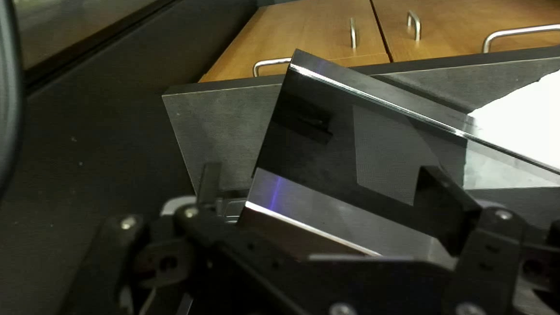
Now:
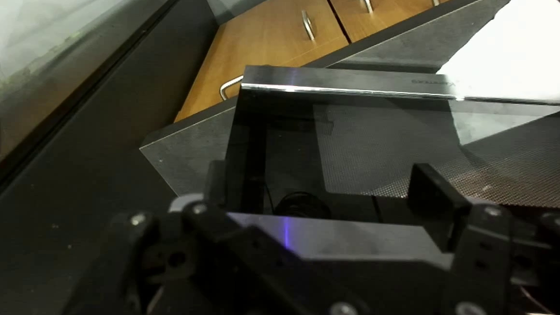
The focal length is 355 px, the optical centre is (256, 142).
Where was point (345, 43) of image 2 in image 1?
[386, 60]
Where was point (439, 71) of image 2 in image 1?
[470, 114]
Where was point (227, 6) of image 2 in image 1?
out of view
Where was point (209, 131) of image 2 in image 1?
[235, 100]
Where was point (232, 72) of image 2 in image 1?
[264, 54]
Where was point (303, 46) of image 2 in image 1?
[343, 51]
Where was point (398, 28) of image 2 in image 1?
[446, 62]
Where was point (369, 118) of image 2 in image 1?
[401, 133]
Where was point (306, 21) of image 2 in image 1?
[353, 29]
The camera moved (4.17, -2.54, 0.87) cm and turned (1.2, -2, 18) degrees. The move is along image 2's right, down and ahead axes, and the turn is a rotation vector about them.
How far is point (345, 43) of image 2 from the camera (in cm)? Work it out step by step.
Match in image 1: (386, 60)
Lens distortion: small
Without the rotation = (386, 60) rotated by (-1.2, 2, -18) degrees = (368, 29)
Shift in x = 368 - 345 = 23 px
Pixels from centre = 368 - 256 = 112 px
Depth = (focal length × move right - pixels from centre × move ahead) / shift = (355 × 4.17 - 112 × 0.87) / 23 = (1480.35 - 97.44) / 23 = 1382.91 / 23 = 60.1 cm
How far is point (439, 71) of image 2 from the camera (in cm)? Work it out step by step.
Match in image 1: (470, 114)
Lens distortion: small
Without the rotation = (470, 114) rotated by (-1.2, 2, -18) degrees = (468, 53)
Shift in x = 468 - 439 = 29 px
Pixels from centre = 468 - 256 = 212 px
Depth = (focal length × move right - pixels from centre × move ahead) / shift = (355 × 4.17 - 212 × 0.87) / 29 = (1480.35 - 184.44) / 29 = 1295.91 / 29 = 44.7 cm
